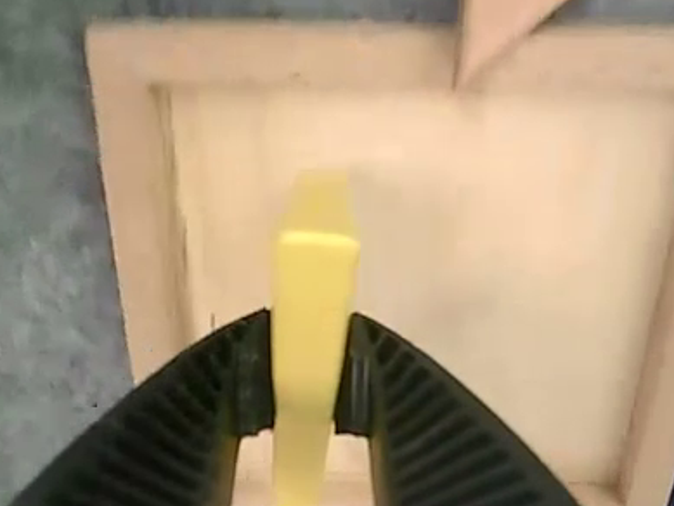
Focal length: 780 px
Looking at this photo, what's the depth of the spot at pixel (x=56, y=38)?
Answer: Approximately 5.8in.
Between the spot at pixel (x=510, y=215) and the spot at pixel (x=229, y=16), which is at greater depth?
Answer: The spot at pixel (x=510, y=215).
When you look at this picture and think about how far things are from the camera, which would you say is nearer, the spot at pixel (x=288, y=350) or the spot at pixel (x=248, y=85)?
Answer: The spot at pixel (x=288, y=350).
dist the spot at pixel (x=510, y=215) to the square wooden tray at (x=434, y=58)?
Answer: Approximately 1.7in.
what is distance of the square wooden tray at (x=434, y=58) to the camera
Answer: Approximately 5.9in.
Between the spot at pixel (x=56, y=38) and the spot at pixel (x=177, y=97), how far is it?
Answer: Approximately 1.0in.
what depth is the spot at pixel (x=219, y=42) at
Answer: Approximately 5.7in.
